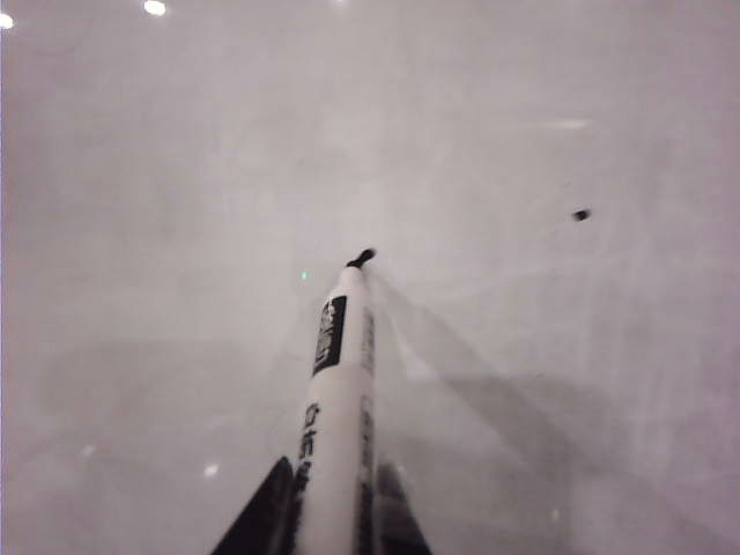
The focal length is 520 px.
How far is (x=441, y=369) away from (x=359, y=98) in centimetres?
8.8

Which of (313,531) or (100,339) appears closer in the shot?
(313,531)

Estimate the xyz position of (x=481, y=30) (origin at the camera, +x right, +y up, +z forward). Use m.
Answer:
(0.029, 0.067, 0.145)

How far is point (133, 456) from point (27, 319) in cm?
7.1

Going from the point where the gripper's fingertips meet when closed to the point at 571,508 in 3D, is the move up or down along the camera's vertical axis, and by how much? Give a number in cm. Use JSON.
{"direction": "down", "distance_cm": 3.6}

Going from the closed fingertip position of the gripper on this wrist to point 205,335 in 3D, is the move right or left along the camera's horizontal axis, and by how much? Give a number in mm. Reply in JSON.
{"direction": "left", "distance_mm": 54}

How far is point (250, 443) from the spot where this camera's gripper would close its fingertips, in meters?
0.113

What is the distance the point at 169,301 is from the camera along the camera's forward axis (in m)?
0.194

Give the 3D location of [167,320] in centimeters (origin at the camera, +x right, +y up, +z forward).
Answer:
(-7.8, -1.7, 19.7)

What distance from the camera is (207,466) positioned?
20.7cm

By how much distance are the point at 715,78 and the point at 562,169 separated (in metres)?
0.041

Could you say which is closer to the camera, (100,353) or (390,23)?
(390,23)

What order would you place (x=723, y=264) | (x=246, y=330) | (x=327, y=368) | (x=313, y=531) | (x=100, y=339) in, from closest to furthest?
(x=313, y=531)
(x=327, y=368)
(x=723, y=264)
(x=246, y=330)
(x=100, y=339)

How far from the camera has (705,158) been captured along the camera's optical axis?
136 mm

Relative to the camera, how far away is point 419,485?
18.2 cm

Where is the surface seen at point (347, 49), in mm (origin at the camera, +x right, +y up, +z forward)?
(-9, 67, 156)

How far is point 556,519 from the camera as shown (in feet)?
0.557

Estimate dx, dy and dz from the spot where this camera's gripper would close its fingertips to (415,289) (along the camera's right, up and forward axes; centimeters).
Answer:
(2.1, 3.3, 7.1)

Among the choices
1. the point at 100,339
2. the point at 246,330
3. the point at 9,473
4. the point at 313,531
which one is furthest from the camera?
the point at 9,473

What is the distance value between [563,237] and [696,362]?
0.165 ft

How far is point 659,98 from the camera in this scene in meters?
0.136

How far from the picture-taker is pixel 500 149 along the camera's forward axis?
150 millimetres

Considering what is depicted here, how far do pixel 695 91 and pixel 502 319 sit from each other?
0.256ft

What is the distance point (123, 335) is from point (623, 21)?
0.196 m

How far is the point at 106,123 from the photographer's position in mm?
185

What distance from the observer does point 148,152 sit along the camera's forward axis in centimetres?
18.3

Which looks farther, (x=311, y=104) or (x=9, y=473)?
(x=9, y=473)
